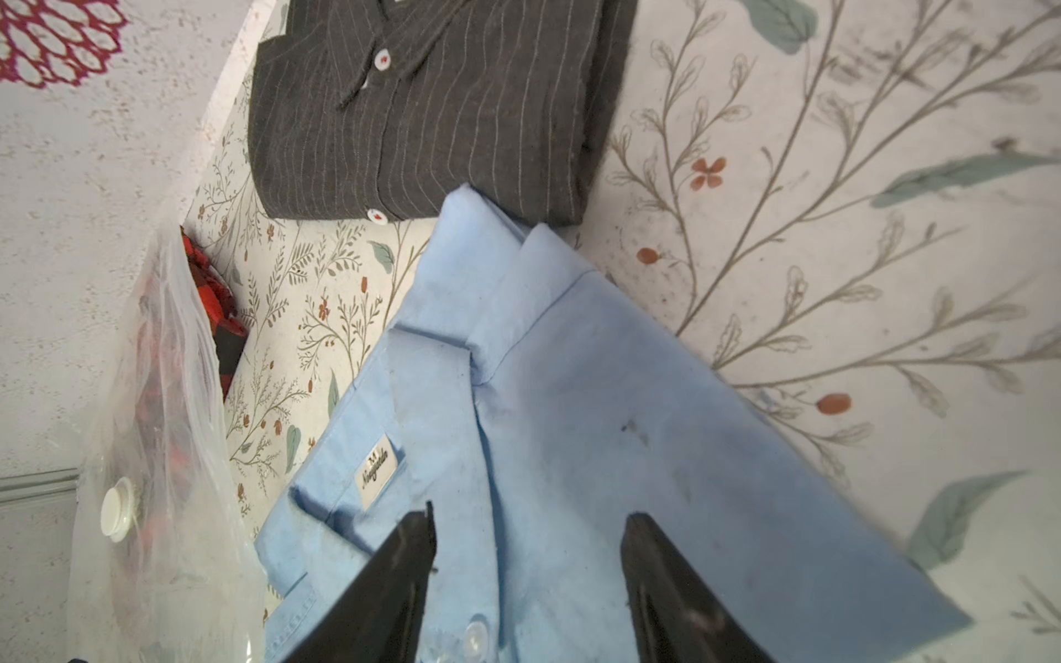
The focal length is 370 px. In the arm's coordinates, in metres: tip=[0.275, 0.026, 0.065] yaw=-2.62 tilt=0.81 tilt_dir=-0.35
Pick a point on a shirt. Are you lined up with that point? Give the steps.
Shirt: at (554, 420)
Where the gripper would land if lowered vertically: (593, 495)
Error right in the image ≈ -0.016 m
Error up in the image ≈ 0.022 m
Image right, in the arm's axes = (cos(yaw), sin(yaw)) = (cos(-2.62), sin(-2.62)) = (-0.867, -0.498)
Image up, in the arm's axes = (-sin(yaw), cos(yaw)) = (0.498, -0.867)
Move = error right × image right + error up × image up = -0.016 × (-0.867, -0.498) + 0.022 × (0.498, -0.867) = (0.025, -0.011) m
Goal = tip + move = (0.275, 0.026) + (0.025, -0.011) = (0.300, 0.015) m
Length of the move = √(0.025² + (-0.011)²) = 0.027 m
Lined up (within 0.02 m)? 0.027 ≥ 0.02, so no
